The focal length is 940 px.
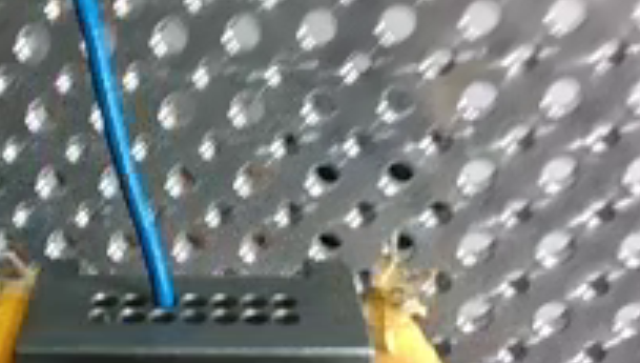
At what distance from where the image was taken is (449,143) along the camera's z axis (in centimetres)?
25.3

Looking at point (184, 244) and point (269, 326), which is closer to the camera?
point (269, 326)

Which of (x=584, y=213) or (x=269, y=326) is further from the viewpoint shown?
(x=584, y=213)

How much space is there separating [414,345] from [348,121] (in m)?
0.125

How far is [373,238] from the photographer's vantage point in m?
0.262

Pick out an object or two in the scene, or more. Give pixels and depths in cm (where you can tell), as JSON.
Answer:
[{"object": "perforated bench", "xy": [625, 108], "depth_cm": 24.6}, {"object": "blue cable", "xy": [105, 108]}, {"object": "grey connector", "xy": [193, 336], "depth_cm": 12.0}]

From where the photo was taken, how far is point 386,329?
13.5cm

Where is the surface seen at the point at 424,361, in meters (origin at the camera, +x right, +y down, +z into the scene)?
(0.014, 0.025, 0.133)

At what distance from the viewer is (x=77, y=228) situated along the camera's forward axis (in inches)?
10.69

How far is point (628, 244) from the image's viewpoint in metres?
0.255

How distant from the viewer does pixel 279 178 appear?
26.0cm

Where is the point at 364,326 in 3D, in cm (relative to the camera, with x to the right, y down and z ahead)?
(0.6, 1.9, 12.5)

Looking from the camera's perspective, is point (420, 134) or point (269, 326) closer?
point (269, 326)

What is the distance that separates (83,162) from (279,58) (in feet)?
0.210

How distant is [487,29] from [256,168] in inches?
2.69

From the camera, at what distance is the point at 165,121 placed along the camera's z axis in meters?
0.260

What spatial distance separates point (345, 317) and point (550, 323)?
0.492ft

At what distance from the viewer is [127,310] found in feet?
0.410
